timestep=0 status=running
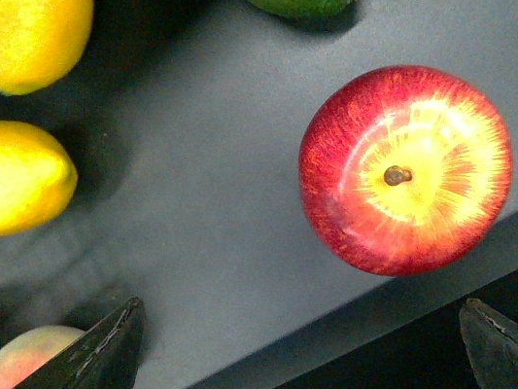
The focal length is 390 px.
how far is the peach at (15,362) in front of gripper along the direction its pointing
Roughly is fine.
83 millimetres

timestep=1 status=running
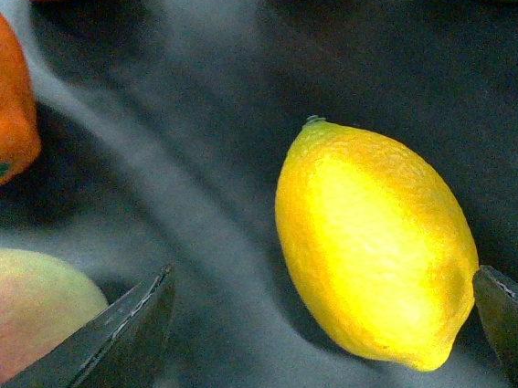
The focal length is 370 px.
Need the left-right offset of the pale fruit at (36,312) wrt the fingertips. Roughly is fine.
left by 82 millimetres

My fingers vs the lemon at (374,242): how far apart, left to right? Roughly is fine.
right by 16 millimetres

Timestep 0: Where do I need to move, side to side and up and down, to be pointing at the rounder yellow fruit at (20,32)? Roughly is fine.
left by 121 millimetres; up by 59 millimetres

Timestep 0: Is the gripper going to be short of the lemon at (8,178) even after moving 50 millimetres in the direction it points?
yes

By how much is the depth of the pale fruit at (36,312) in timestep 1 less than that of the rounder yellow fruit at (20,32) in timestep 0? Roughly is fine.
69 millimetres

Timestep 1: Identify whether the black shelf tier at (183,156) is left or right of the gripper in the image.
left

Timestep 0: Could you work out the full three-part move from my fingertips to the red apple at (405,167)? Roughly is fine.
right by 35 millimetres; up by 25 millimetres; forward by 39 millimetres

